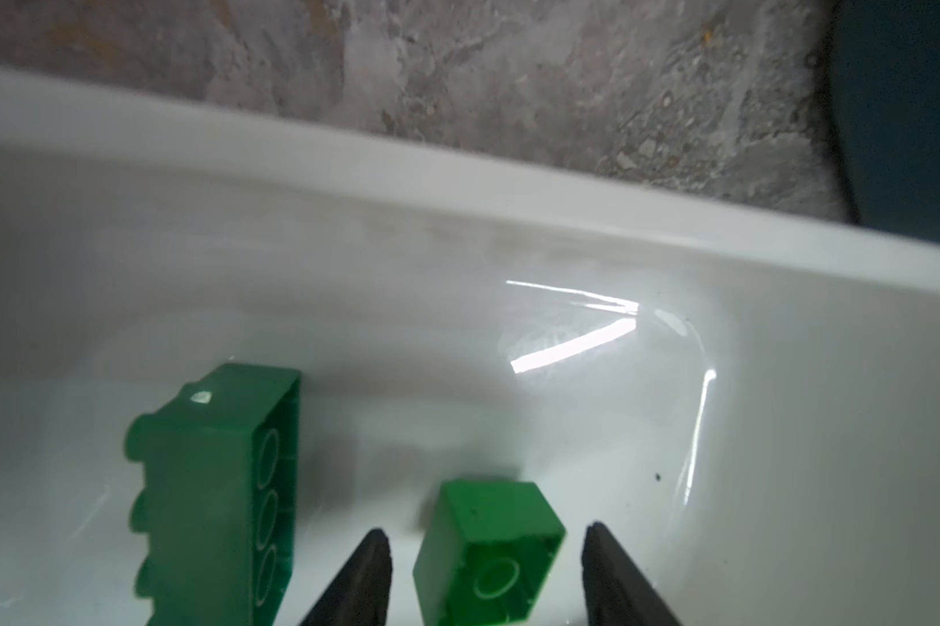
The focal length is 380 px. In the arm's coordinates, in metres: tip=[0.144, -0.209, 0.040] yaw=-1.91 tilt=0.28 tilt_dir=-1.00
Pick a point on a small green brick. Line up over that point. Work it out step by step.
Small green brick: pixel (488, 560)
Where the gripper would land: (478, 537)
Gap right in the image: about 0.003 m
Gap up in the image: about -0.006 m
Image right, in the arm's axes = (cos(yaw), sin(yaw)) = (cos(-1.91), sin(-1.91)) = (-0.333, -0.943)
Image up, in the arm's axes = (-sin(yaw), cos(yaw)) = (0.943, -0.333)
Move = gap right * image right + gap up * image up = 0.003 * (-0.333, -0.943) + (-0.006) * (0.943, -0.333) = (-0.007, -0.001) m
New position = tip + move = (0.144, -0.209) + (-0.007, -0.001) = (0.137, -0.210) m
Distance to move = sqrt((-0.007)^2 + (-0.001)^2) = 0.007 m
Lined up already (within 0.02 m)? 0.007 < 0.02, so yes
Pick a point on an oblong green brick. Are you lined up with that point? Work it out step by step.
Oblong green brick: pixel (215, 497)
Where the gripper would land: (478, 537)
Gap right in the image: about -0.054 m
Gap up in the image: about 0.022 m
Image right, in the arm's axes = (cos(yaw), sin(yaw)) = (cos(-1.91), sin(-1.91)) = (-0.333, -0.943)
Image up, in the arm's axes = (-sin(yaw), cos(yaw)) = (0.943, -0.333)
Move = gap right * image right + gap up * image up = -0.054 * (-0.333, -0.943) + 0.022 * (0.943, -0.333) = (0.039, 0.044) m
New position = tip + move = (0.144, -0.209) + (0.039, 0.044) = (0.183, -0.165) m
Distance to move = sqrt(0.039^2 + 0.044^2) = 0.059 m
Lined up (within 0.02 m)? 0.059 >= 0.02, so no
